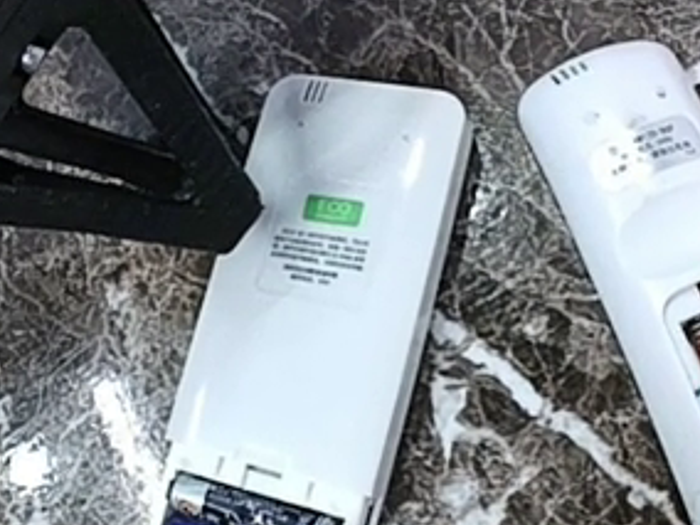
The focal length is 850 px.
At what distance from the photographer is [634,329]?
180 millimetres

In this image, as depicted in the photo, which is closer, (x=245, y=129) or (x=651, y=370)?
(x=651, y=370)

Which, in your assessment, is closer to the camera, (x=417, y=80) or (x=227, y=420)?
(x=227, y=420)

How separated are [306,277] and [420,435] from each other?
0.155ft

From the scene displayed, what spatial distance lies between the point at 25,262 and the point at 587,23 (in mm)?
181

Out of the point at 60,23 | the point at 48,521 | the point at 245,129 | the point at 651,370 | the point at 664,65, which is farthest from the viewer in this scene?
the point at 245,129

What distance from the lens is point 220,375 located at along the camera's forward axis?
202 mm

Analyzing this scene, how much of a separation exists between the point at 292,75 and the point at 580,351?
0.103m

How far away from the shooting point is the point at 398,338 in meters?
0.194

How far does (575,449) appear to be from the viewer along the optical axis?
19.2cm

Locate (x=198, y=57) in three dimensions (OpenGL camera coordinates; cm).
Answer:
(-4.7, 6.4, -25.4)

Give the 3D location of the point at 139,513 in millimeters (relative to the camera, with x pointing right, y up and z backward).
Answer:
(-56, -67, -214)

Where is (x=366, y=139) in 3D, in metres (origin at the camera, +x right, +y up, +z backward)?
(0.004, 0.031, -0.210)

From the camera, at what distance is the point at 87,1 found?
0.507 ft

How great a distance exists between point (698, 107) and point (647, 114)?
14 mm

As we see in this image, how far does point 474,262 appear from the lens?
213mm

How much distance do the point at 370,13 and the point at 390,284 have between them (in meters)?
0.092

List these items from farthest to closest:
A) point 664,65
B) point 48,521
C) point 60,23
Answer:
1. point 48,521
2. point 664,65
3. point 60,23

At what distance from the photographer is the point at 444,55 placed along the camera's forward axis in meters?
0.233

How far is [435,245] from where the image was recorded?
0.198 m

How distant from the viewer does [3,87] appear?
6.05 inches

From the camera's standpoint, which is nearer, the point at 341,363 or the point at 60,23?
the point at 60,23

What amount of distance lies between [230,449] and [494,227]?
86 mm
